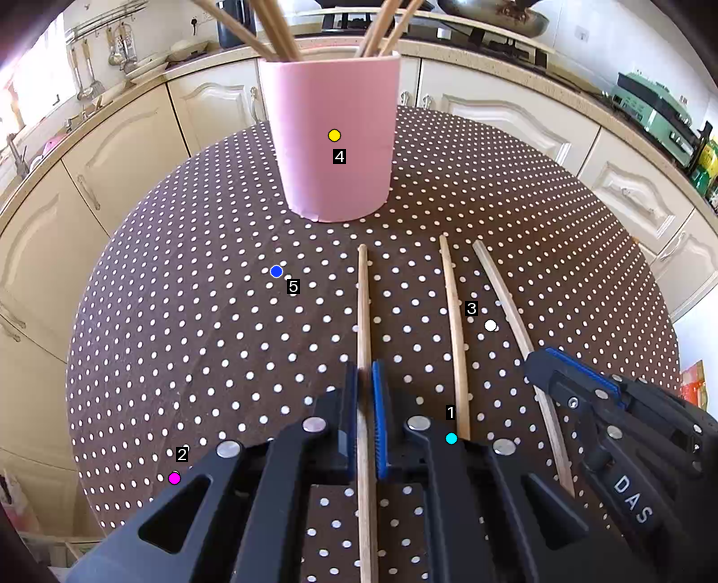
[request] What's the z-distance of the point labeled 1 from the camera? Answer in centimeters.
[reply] 7.0
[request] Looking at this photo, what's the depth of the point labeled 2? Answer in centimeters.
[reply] 9.9
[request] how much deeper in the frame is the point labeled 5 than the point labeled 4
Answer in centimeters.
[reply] 3.8
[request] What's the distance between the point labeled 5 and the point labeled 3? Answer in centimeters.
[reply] 12.8
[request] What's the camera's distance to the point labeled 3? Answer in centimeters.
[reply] 14.2
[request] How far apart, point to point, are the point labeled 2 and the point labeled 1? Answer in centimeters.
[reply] 14.0
